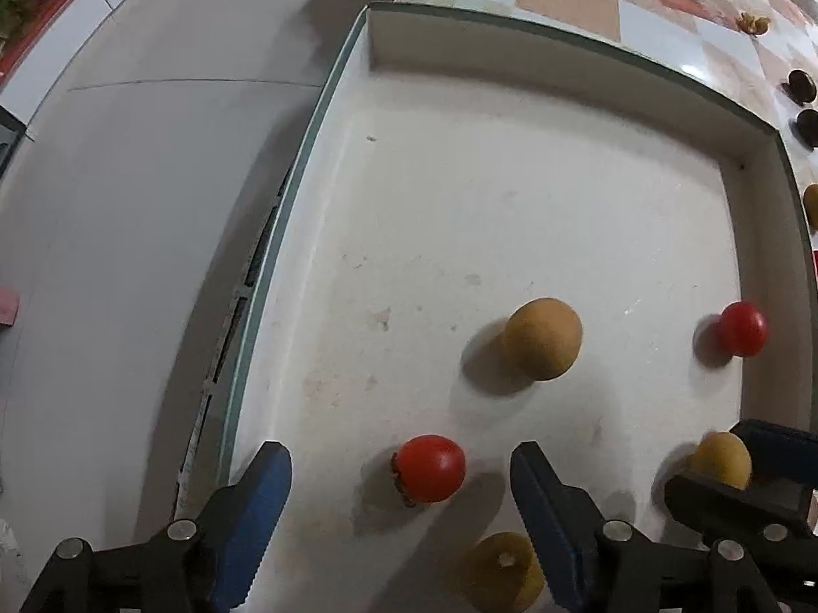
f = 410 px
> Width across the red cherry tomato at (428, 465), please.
2.1 cm
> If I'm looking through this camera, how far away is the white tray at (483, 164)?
15.1 cm
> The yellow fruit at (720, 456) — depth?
10.7 cm
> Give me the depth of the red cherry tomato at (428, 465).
11.5 cm
